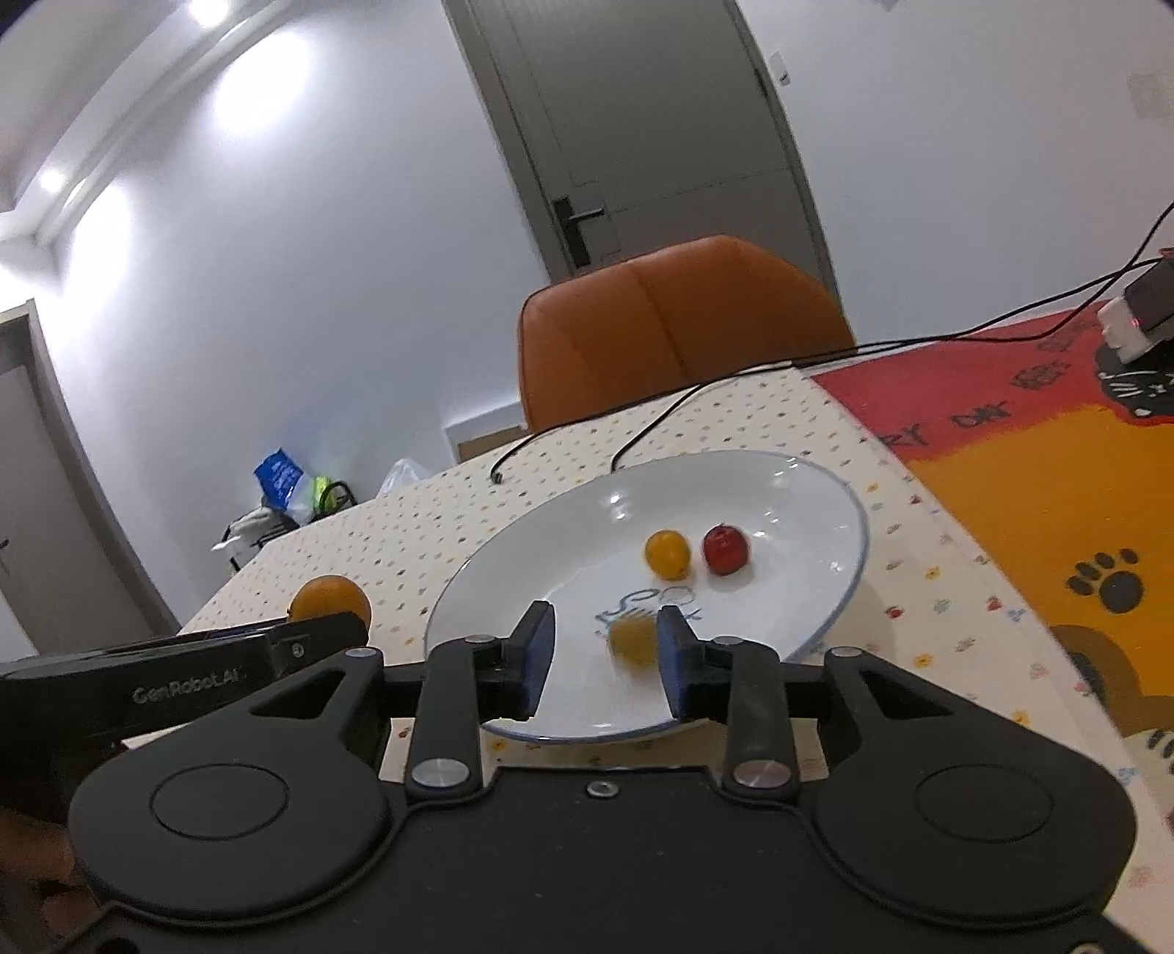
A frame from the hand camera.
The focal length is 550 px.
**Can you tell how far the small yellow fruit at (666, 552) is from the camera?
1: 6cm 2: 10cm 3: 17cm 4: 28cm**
4: 28cm

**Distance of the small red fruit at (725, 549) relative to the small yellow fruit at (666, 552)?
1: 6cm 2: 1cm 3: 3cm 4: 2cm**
3: 3cm

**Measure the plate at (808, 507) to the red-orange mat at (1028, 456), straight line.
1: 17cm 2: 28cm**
1: 17cm

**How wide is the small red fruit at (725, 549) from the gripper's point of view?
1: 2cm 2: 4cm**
1: 2cm

